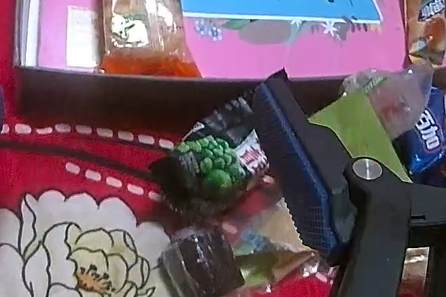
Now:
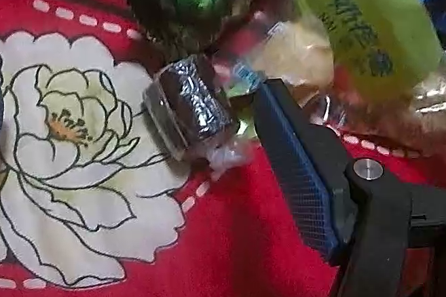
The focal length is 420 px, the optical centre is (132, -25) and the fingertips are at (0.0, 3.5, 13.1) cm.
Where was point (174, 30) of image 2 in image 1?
[194, 202]
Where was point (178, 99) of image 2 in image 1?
[194, 264]
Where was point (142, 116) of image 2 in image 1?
[159, 269]
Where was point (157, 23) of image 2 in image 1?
[180, 197]
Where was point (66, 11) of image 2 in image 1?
[94, 174]
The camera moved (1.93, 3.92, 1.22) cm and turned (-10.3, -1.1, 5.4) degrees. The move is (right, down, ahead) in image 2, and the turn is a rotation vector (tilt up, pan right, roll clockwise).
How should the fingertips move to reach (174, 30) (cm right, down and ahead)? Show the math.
In image 1: (194, 202)
Lens distortion: too large to triangulate
Depth by eye ≈ 14.4 cm
Right of the camera = (x - centre x) * depth / focal length = (174 - 132) * 14.4 / 420 = 1.4 cm
Down from the camera = (y - centre y) * depth / focal length = (30 - (-25)) * 14.4 / 420 = 1.9 cm
Offset = (right, down, depth) - fingertips = (1.4, 1.9, 14.4) - (0.0, 3.5, 13.1) = (1.4, -1.6, 1.3) cm
Between the fingers? no
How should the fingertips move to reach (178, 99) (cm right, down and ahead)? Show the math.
In image 1: (194, 264)
Lens distortion: too large to triangulate
Depth by eye ≈ 12.8 cm
Right of the camera = (x - centre x) * depth / focal length = (178 - 132) * 12.8 / 420 = 1.4 cm
Down from the camera = (y - centre y) * depth / focal length = (99 - (-25)) * 12.8 / 420 = 3.8 cm
Offset = (right, down, depth) - fingertips = (1.4, 3.8, 12.8) - (0.0, 3.5, 13.1) = (1.4, 0.3, -0.3) cm
Between the fingers? yes
